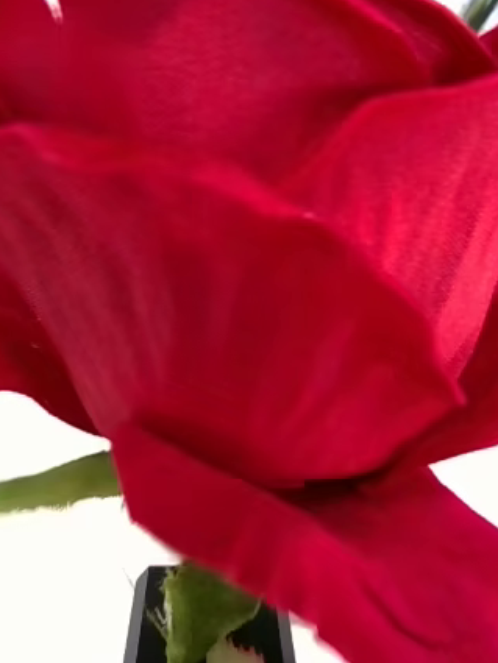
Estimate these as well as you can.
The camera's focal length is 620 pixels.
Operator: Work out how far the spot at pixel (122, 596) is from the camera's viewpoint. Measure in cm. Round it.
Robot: About 32 cm.
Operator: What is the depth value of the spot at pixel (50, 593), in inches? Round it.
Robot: Roughly 12 in.
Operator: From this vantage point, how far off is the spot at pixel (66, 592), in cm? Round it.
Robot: The spot at pixel (66, 592) sits about 30 cm away.
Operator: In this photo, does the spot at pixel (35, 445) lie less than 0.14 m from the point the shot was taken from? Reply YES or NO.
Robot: NO.
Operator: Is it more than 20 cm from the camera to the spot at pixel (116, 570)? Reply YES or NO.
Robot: YES.
